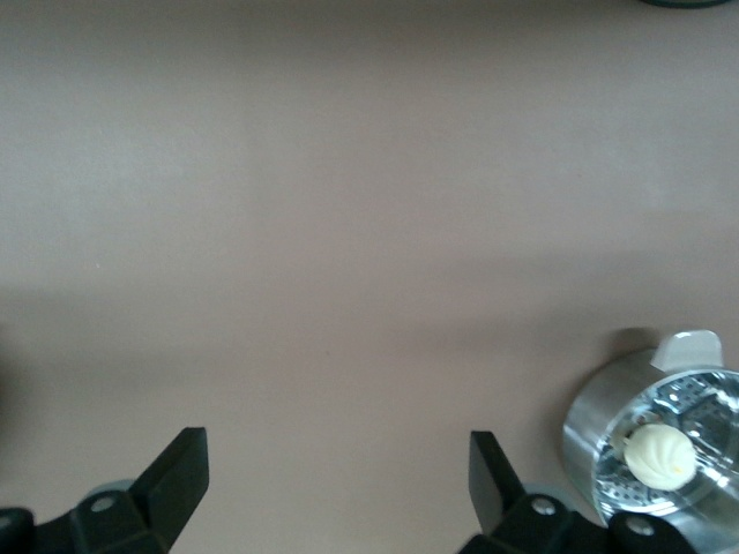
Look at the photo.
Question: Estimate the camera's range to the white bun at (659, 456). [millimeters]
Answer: Estimated at 532 mm.

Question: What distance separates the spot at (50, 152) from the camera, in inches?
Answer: Somewhere near 19.0 in.

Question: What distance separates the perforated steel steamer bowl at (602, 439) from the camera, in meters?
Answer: 0.485 m.

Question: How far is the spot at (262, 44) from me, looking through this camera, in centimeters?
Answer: Looks like 47.4 cm.

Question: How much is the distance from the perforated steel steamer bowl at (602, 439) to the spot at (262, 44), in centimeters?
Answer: Roughly 56.4 cm in a straight line.

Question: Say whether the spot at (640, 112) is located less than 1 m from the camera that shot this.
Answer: Yes.

